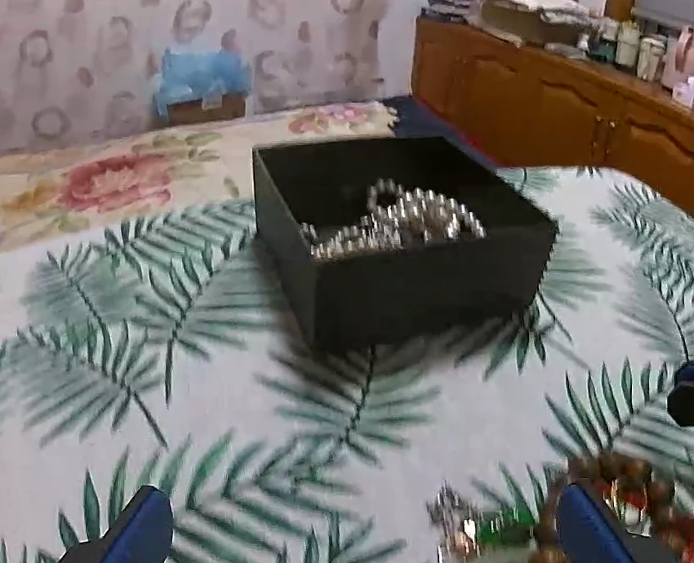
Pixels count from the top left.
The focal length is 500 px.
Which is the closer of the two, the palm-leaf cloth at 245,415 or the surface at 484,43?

For the palm-leaf cloth at 245,415 versus the surface at 484,43, closer to the camera is the palm-leaf cloth at 245,415.

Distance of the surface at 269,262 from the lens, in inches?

The surface at 269,262 appears at a camera distance of 11.6 in.

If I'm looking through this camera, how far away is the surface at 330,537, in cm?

The surface at 330,537 has a depth from the camera of 16.1 cm.

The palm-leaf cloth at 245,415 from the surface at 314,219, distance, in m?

The actual distance between the palm-leaf cloth at 245,415 and the surface at 314,219 is close to 0.155 m.

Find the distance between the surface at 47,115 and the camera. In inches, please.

The surface at 47,115 sits 66.4 in from the camera.

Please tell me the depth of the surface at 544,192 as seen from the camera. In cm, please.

The surface at 544,192 appears at a camera distance of 39.8 cm.

